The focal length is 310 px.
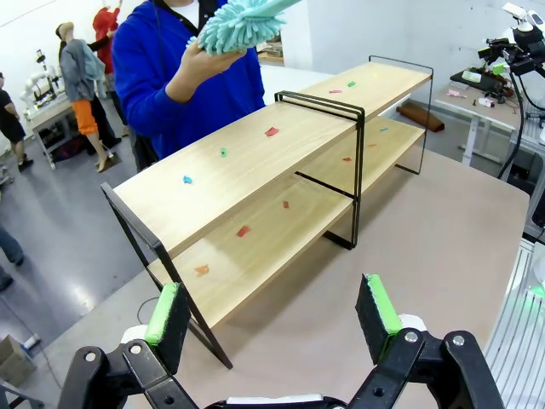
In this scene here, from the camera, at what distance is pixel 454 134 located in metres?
2.752

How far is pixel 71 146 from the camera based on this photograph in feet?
11.671

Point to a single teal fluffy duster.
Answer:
(247,21)

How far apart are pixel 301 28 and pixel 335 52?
0.393 metres

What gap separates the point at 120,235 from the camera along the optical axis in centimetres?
227.0

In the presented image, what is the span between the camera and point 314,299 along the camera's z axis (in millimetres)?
648

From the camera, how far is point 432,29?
2660 mm

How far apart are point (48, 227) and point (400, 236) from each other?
3.064 m

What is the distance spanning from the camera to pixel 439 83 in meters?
2.976

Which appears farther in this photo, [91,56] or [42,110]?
[42,110]

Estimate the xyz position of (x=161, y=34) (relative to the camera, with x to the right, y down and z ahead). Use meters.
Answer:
(-0.284, -0.444, 0.665)

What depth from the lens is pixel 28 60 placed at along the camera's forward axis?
10.126ft

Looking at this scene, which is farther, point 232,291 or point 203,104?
point 203,104

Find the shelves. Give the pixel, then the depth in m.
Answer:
[255,153], 0.471 m

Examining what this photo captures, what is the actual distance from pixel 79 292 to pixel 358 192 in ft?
6.878

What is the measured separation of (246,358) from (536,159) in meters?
2.465

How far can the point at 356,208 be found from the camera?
64.9 centimetres

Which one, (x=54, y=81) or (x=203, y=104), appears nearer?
(x=203, y=104)

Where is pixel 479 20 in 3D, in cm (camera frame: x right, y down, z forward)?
(211.7, -193.2, 223.2)
